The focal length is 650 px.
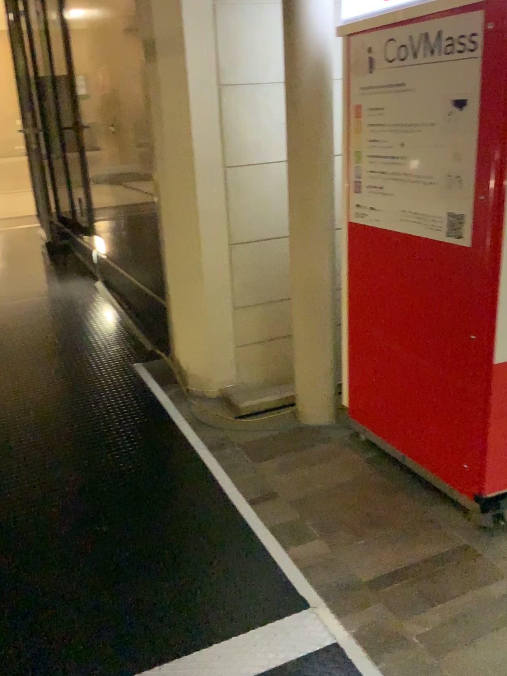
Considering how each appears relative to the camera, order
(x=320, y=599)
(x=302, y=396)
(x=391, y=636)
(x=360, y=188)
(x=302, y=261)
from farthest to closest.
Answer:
(x=302, y=396) → (x=302, y=261) → (x=360, y=188) → (x=320, y=599) → (x=391, y=636)

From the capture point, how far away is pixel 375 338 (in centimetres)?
287

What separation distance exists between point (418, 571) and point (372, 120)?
1700mm

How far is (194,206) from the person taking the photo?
11.0 ft

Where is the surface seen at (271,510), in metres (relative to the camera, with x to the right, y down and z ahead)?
(0.07, 0.69, 2.64)

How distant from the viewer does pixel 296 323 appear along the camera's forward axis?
3.17 metres

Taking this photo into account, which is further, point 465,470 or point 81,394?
point 81,394

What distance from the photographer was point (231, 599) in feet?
6.91

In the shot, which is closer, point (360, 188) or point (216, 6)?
point (360, 188)

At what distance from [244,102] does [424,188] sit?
1.31 meters

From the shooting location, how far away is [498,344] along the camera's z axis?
7.35ft

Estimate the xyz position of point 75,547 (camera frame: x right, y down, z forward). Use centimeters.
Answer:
(-64, 75, 235)

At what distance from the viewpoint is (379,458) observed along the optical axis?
2977mm

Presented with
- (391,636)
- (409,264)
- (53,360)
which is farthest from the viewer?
(53,360)

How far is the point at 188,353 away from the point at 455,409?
1671 mm

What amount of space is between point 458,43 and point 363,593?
5.94 feet

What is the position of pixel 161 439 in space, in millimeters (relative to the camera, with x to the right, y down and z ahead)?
(-431, 475, 3042)

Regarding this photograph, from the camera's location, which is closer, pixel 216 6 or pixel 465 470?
pixel 465 470

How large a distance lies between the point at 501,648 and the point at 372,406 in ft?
4.02

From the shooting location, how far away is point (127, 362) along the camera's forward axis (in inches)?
151

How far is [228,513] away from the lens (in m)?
2.51

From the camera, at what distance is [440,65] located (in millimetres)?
2185

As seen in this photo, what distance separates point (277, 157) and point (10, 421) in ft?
6.33
